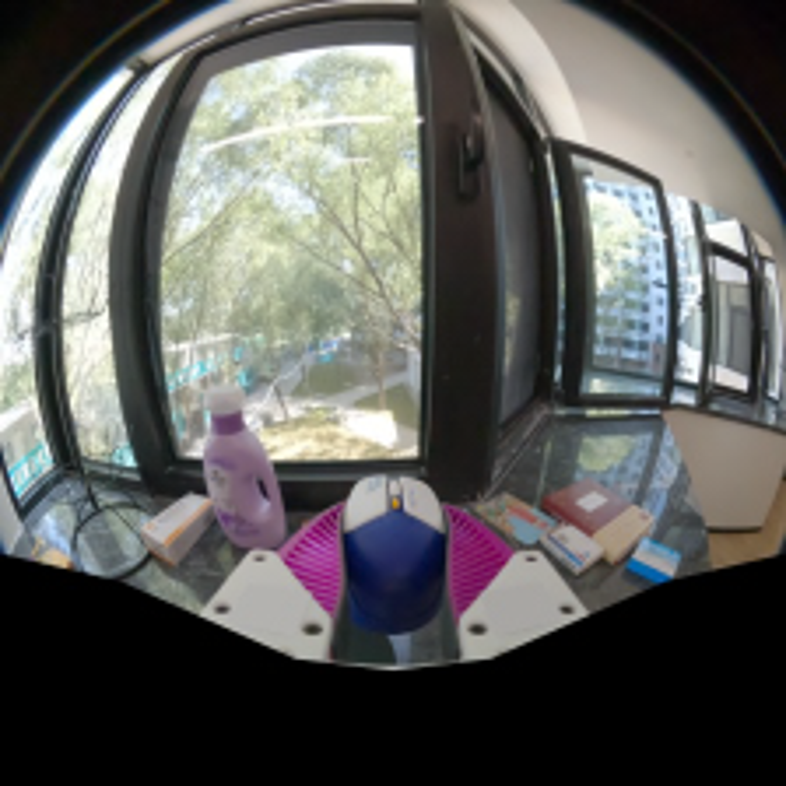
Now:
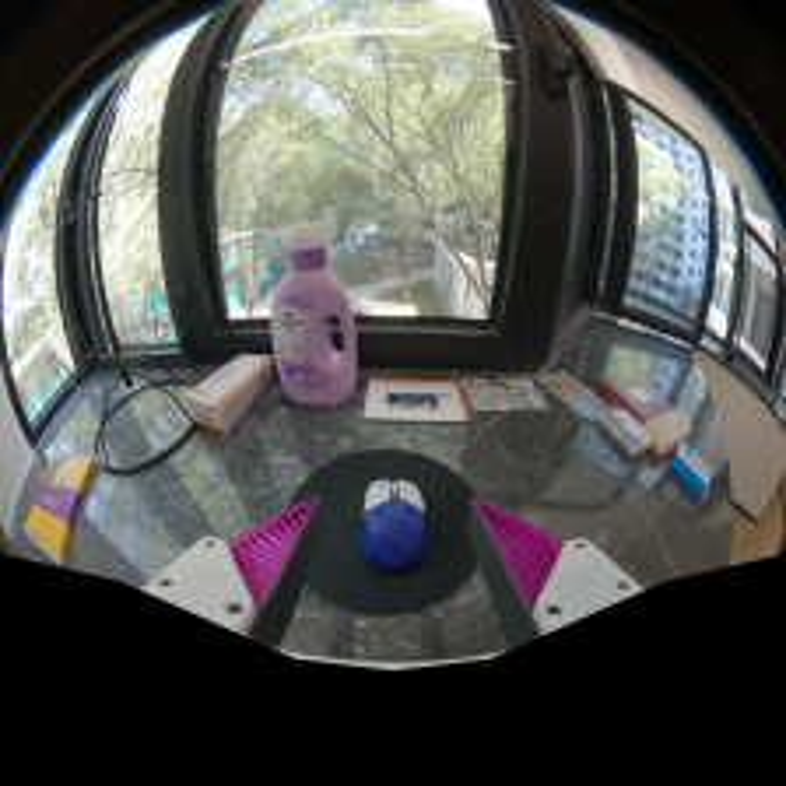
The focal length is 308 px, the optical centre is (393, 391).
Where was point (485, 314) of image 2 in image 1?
[417, 450]
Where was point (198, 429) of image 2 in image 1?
[152, 558]
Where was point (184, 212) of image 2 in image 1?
[130, 352]
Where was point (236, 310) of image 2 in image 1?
[188, 446]
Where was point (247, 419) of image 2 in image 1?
[194, 555]
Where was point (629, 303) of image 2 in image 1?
[587, 390]
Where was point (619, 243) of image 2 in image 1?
[570, 330]
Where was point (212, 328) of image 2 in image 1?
[163, 464]
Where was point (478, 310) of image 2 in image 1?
[408, 448]
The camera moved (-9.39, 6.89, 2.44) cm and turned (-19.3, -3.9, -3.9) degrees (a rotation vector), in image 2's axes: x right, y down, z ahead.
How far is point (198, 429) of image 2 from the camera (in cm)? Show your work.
In image 1: (152, 558)
Lens distortion: too large to triangulate
Estimated depth: about 41.3 cm
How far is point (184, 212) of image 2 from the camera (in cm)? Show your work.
In image 1: (130, 352)
Lens distortion: too large to triangulate
Estimated depth: about 36.0 cm
